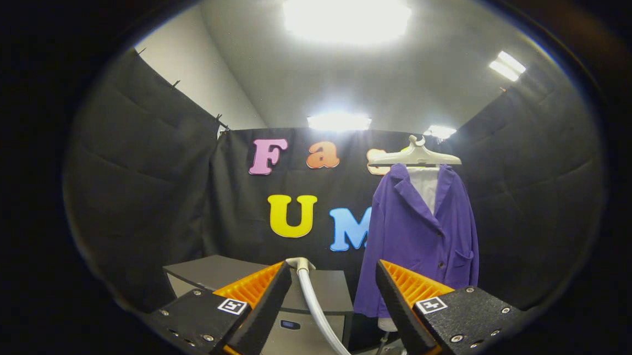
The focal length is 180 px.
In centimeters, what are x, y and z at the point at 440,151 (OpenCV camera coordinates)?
(104.1, -27.2, 124.5)

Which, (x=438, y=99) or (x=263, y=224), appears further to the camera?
(x=438, y=99)

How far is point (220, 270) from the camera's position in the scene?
1.458 feet

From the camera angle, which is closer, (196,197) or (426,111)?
(196,197)

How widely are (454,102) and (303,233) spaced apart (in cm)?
290.3

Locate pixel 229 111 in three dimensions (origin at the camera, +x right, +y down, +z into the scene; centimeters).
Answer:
(-94.1, -81.5, 166.8)

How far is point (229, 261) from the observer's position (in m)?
0.56

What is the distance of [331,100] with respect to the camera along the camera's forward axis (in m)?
2.38

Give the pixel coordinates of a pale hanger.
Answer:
(415, 157)

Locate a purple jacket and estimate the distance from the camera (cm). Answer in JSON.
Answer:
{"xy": [421, 234], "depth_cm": 46.8}

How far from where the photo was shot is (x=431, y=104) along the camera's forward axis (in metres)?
2.13

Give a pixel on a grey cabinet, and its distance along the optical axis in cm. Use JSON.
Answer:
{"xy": [332, 295], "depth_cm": 35.4}

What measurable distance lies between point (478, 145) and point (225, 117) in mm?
2164

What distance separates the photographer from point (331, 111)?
2.69 m

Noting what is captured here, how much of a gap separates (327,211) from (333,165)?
370 mm

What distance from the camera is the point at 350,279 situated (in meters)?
0.90

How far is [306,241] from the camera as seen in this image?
102.2 cm

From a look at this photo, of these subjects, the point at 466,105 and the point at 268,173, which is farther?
the point at 466,105

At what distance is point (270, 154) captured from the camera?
1249 millimetres

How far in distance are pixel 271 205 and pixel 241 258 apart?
17.17 inches
